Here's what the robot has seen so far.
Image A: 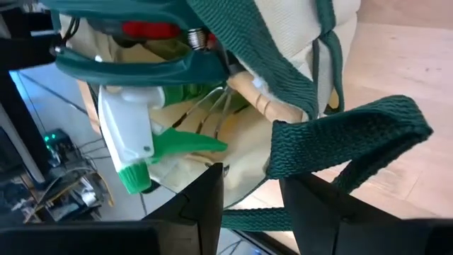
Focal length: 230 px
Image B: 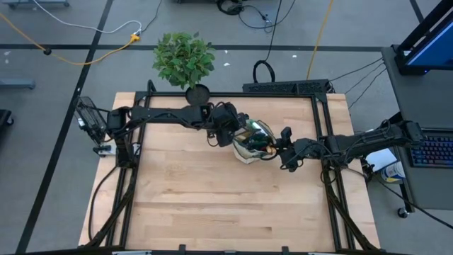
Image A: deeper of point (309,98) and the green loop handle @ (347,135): point (309,98)
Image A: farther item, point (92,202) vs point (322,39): point (92,202)
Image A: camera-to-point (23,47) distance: 58.4 centimetres
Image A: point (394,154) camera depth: 8.3 centimetres
